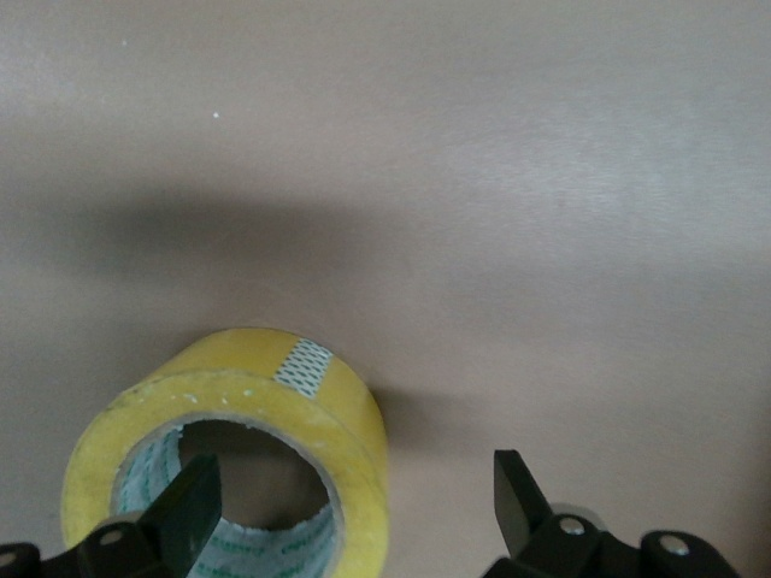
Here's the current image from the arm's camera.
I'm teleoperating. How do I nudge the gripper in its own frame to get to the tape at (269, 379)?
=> The move is 2.5 cm to the left, 3.6 cm up and 2.1 cm back.
